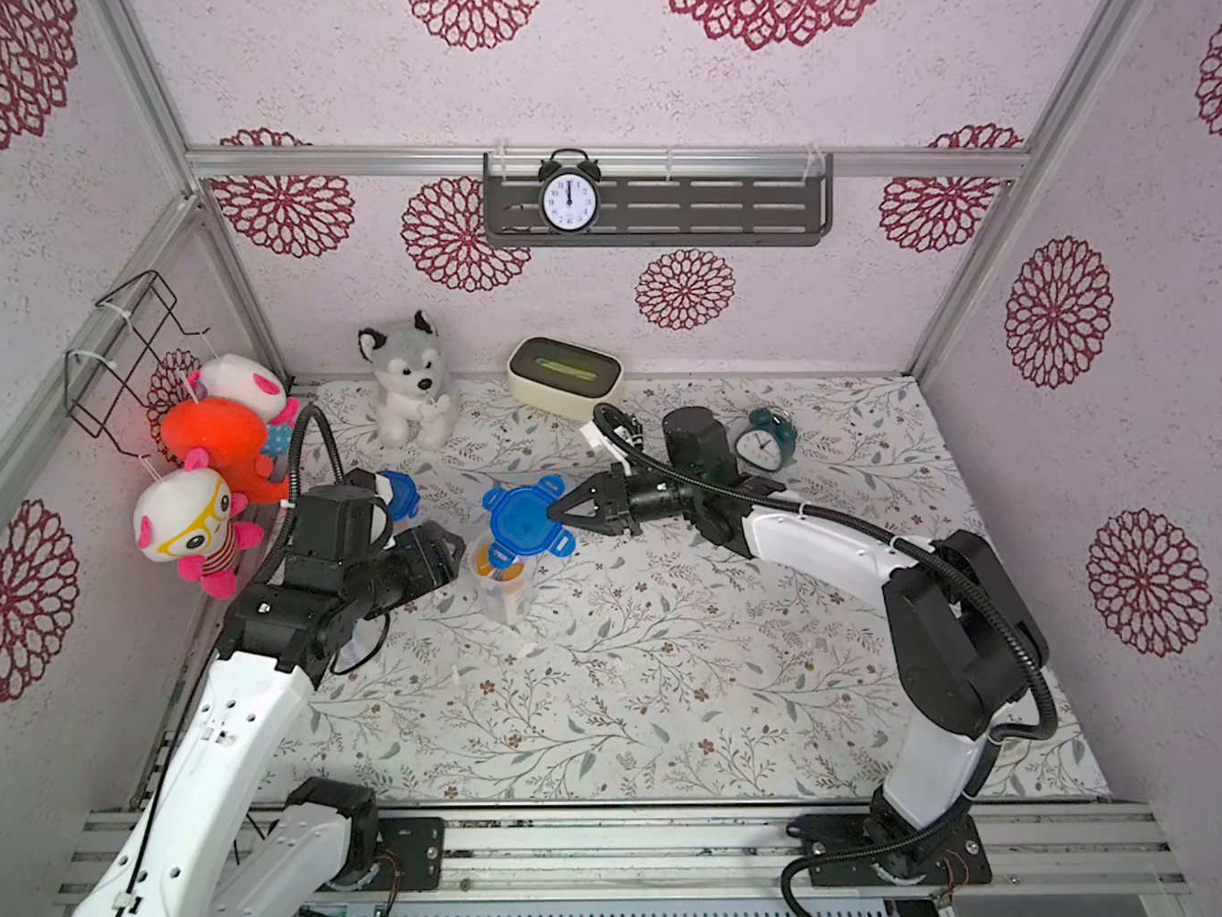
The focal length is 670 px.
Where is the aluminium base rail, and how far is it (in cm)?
(1101, 847), 77.2 cm
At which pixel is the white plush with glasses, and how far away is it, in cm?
(187, 515), 81.2 cm
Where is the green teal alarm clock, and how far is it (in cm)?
(765, 443), 107.5 cm
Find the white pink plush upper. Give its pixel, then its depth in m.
(223, 375), 0.957 m
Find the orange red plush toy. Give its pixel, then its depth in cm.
(227, 431), 90.7 cm
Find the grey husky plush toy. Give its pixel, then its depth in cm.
(412, 367), 100.7 cm
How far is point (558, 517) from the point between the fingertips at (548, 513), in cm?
1.8
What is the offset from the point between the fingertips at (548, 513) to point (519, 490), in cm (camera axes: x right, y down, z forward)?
-3.5, -2.6, 0.9
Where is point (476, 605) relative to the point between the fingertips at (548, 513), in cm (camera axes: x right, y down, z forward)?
-10.7, 14.5, 14.2
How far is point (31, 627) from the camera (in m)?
0.702
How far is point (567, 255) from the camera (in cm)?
109.3
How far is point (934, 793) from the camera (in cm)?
60.2
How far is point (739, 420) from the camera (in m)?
1.183
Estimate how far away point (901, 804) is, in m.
0.647
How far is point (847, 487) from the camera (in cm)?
108.7
